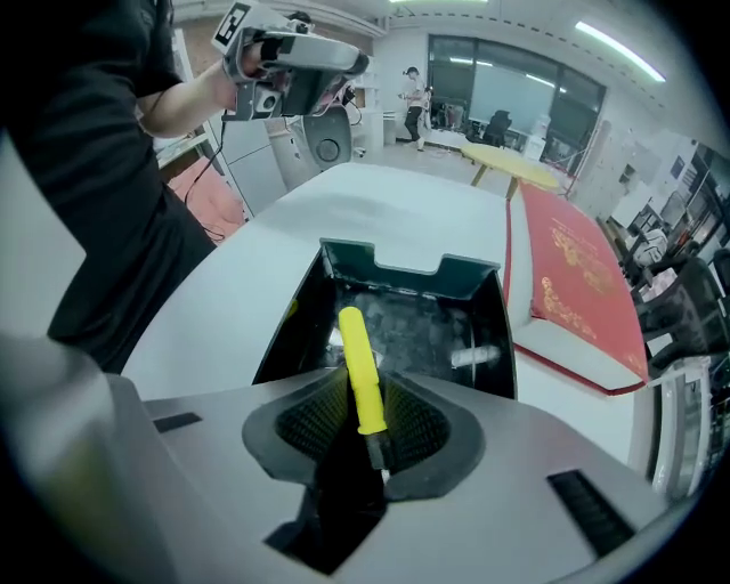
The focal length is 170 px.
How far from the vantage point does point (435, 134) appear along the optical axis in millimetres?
2865

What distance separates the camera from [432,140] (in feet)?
9.81

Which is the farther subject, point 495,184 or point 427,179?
point 495,184

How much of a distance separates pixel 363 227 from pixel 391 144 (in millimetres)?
4318

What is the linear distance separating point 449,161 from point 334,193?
3.40 metres

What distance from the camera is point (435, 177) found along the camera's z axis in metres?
0.30

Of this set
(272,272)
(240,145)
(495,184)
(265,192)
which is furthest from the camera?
(495,184)

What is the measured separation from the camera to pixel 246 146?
113.0 centimetres

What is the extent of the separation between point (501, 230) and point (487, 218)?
0.100 feet

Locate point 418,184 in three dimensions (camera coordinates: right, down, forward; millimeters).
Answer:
(95, -189, 285)

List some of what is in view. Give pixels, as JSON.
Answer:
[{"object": "yellow handle", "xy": [357, 359]}, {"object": "box wall", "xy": [404, 277]}]

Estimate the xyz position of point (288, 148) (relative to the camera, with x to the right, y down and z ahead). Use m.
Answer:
(-0.908, -1.593, 1.582)

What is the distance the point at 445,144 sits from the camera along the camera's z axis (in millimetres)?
2886

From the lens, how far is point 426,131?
2801 mm

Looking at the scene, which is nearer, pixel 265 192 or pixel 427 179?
pixel 427 179

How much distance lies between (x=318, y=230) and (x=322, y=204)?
2.67 inches

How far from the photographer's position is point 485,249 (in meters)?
0.19

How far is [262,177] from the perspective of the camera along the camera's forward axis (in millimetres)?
1464
